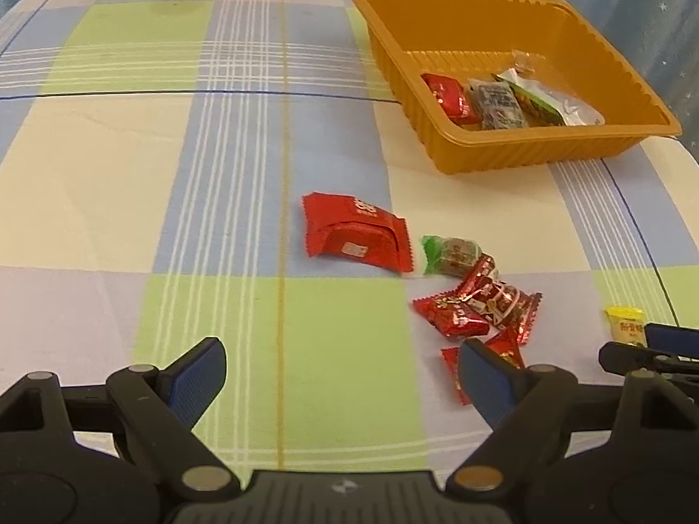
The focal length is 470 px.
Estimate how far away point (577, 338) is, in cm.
26.8
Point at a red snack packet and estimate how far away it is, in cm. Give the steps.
Location: (342, 224)
Endpoints: (306, 222), (409, 240)
Span in pixels = √((409 − 306)² + (240 − 222)²) = 105 px
Real span ≈ 6.5 cm
Depth = focal length × real span / span in pixels = 470 × 6.5 / 105 = 29.1 cm
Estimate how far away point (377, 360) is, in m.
0.244
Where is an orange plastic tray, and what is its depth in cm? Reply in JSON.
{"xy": [443, 30], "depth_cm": 42.6}
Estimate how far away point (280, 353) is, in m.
0.238
